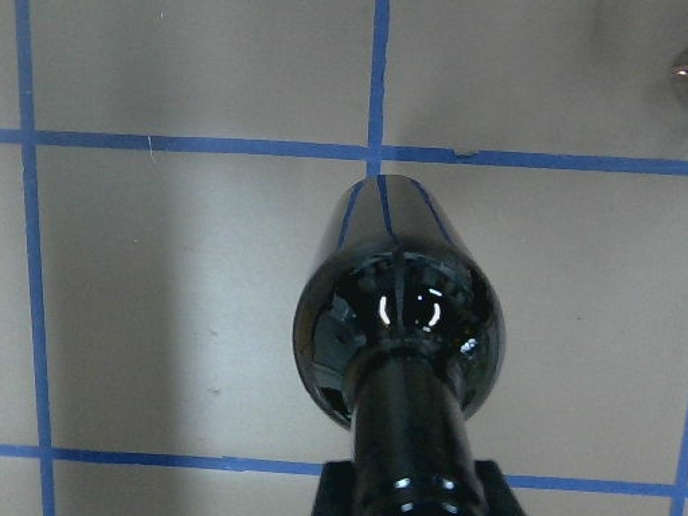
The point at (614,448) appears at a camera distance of 45 centimeters.
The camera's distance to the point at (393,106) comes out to 42 centimeters.
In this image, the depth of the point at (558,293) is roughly 44 centimeters.
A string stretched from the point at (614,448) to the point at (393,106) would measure 30 centimeters.
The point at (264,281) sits 45 centimeters from the camera.
